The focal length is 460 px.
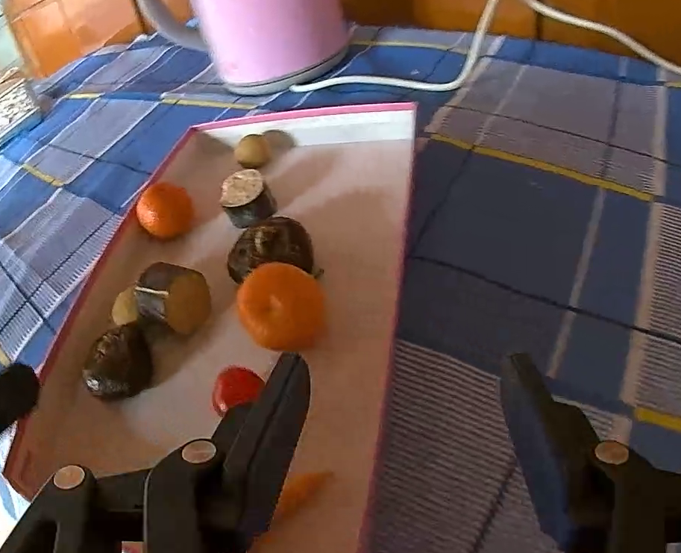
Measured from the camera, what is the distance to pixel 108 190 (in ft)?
1.259

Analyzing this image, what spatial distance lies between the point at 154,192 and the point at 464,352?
0.218 meters

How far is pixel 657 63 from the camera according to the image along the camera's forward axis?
12.42 inches

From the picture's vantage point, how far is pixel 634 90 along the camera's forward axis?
1.043 ft

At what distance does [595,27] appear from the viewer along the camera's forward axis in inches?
12.94

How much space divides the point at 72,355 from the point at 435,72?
0.374m

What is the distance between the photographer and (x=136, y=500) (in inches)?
2.90

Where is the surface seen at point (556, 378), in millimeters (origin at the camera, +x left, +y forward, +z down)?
(-98, 191, 49)

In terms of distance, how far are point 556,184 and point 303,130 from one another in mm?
188

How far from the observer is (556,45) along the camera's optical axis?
383 mm

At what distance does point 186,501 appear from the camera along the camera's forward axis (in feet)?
0.222

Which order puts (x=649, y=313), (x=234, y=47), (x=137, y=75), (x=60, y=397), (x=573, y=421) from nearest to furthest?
1. (x=573, y=421)
2. (x=649, y=313)
3. (x=60, y=397)
4. (x=234, y=47)
5. (x=137, y=75)

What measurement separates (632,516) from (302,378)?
80mm

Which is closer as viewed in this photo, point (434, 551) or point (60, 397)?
point (434, 551)

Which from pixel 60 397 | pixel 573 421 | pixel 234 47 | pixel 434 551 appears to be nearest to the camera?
pixel 573 421

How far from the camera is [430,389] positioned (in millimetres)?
202

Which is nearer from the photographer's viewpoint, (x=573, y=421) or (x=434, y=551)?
(x=573, y=421)

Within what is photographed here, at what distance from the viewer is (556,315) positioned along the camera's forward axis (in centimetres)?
21.3

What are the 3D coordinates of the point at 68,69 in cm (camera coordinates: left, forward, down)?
(60.4, 79.1, -42.1)

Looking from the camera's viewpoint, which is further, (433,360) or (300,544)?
(433,360)

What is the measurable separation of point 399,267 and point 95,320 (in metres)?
0.189

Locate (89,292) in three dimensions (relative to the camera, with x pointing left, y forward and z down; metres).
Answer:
(0.155, 0.252, 0.013)

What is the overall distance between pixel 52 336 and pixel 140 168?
0.623ft
